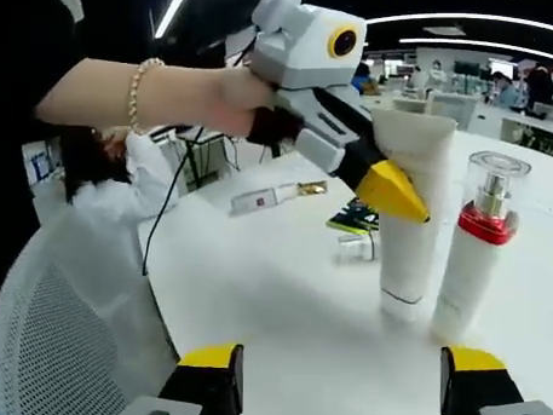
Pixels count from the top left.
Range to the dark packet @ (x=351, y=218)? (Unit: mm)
386 mm

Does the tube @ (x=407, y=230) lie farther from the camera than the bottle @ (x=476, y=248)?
Yes

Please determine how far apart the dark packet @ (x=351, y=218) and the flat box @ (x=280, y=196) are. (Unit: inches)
5.9 in

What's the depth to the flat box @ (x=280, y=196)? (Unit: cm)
48.3 cm

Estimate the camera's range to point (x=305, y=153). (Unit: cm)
16.4 cm

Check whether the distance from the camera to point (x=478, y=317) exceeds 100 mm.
Yes

